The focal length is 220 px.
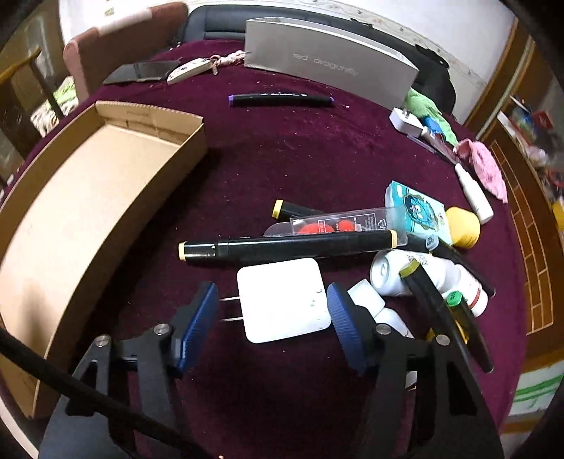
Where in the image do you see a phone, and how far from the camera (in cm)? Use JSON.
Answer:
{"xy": [145, 71], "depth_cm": 27.5}

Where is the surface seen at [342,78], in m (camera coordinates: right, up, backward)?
(0.114, 0.245, -0.273)

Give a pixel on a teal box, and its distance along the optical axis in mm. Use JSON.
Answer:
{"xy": [416, 208], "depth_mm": 168}

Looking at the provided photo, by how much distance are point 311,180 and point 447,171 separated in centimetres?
24.3

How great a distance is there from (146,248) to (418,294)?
0.616 ft

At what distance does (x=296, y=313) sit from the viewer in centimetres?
11.1

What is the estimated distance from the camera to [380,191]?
0.636 ft

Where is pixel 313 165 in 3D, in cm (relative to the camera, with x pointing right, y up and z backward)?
(4.1, 6.4, -19.9)

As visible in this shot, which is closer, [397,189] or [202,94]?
[397,189]

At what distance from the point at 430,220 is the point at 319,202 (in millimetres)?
109

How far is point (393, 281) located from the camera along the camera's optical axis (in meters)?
0.122

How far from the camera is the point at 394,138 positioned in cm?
25.0

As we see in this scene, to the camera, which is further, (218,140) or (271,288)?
(218,140)

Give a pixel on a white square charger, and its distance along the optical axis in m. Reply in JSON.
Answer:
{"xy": [286, 300], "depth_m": 0.114}

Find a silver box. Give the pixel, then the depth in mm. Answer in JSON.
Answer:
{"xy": [328, 64], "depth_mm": 258}

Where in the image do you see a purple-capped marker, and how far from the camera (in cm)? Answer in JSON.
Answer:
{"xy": [282, 100], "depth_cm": 24.0}

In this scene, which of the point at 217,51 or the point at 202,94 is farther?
the point at 217,51

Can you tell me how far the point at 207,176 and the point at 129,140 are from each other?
118 millimetres

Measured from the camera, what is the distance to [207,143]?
199 mm

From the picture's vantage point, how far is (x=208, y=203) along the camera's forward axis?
0.166 m

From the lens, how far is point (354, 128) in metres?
0.242

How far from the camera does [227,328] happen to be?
0.125m

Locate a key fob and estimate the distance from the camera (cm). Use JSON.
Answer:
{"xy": [187, 69], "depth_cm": 26.5}
